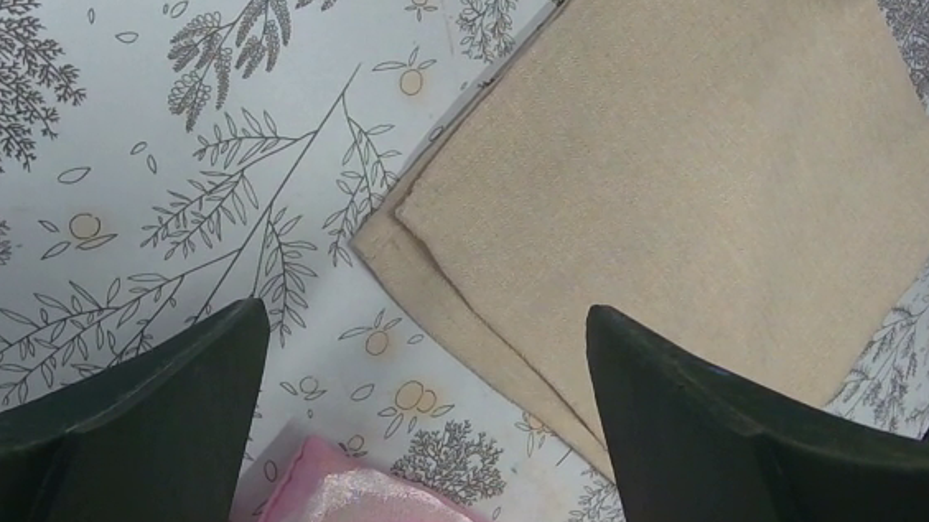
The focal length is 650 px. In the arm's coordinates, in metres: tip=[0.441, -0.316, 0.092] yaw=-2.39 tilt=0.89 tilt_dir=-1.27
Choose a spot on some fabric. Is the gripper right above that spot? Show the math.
Fabric: at (756, 216)
Where the gripper would land: (328, 276)
Offset right in the picture ≈ 0.203 m
Offset up in the picture ≈ 0.013 m
Picture right, in the arm's axes = (cos(yaw), sin(yaw)) = (cos(-2.39), sin(-2.39)) = (-0.731, -0.683)
Picture up, in the arm's axes = (-sin(yaw), cos(yaw)) = (0.683, -0.731)
Move = offset right · picture right + offset up · picture up = 0.203 · (-0.731, -0.683) + 0.013 · (0.683, -0.731) = (-0.140, -0.148) m
New position = tip + move = (0.441, -0.316) + (-0.140, -0.148) = (0.301, -0.464) m
Distance to move = √((-0.140)² + (-0.148)²) = 0.204 m
Lined up (within 0.02 m)? 0.204 ≥ 0.02, so no
